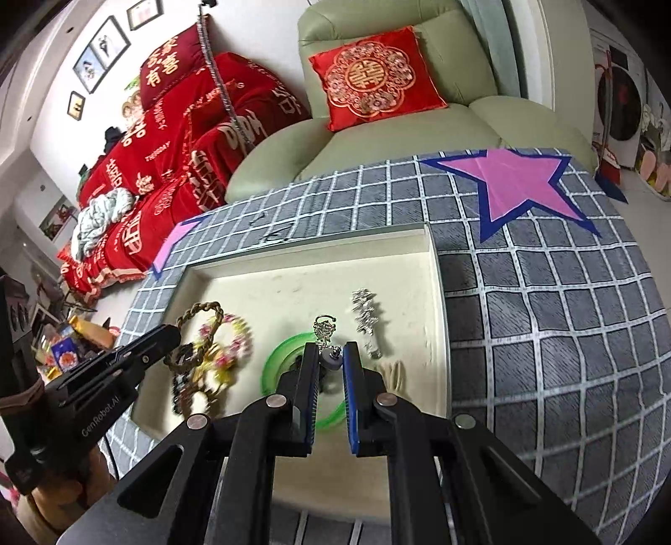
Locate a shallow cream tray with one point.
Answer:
[432,293]

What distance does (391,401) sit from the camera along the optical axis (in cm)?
7.5

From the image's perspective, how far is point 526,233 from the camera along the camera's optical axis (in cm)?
18.9

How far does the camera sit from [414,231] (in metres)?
0.202

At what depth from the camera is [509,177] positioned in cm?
23.5

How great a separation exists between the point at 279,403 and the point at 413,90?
888 mm

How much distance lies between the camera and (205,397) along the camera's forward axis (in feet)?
0.681

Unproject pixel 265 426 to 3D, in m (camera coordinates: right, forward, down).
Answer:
(-0.018, 0.065, 0.040)

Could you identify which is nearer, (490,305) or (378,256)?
(490,305)

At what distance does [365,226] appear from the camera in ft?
0.876

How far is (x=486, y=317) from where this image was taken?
6.60 inches

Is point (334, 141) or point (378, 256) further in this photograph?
point (334, 141)

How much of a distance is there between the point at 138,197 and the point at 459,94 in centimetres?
207.5

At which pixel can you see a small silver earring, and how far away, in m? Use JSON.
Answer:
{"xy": [325, 329], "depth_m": 0.156}

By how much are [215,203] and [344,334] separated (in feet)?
2.882

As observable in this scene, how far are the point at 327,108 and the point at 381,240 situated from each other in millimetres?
867

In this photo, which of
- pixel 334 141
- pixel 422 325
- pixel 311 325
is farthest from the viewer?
pixel 334 141

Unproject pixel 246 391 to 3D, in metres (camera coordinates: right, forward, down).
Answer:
(-0.071, 0.201, 0.091)

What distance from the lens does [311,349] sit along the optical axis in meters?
0.113

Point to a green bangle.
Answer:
(276, 356)
